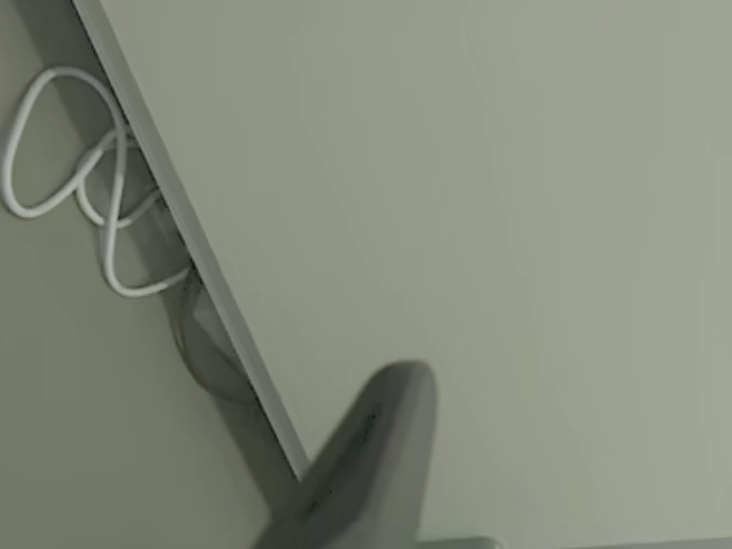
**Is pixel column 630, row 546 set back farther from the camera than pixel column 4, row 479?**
yes

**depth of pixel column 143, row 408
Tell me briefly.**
Close to 0.867 m.

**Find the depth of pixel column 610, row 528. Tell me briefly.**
Roughly 0.881 m.

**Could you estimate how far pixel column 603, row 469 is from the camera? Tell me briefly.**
The camera is 0.848 m from pixel column 603, row 469.

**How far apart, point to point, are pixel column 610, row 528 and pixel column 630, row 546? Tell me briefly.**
I get 0.031 m.

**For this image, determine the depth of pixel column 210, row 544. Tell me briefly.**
That's 0.918 m.

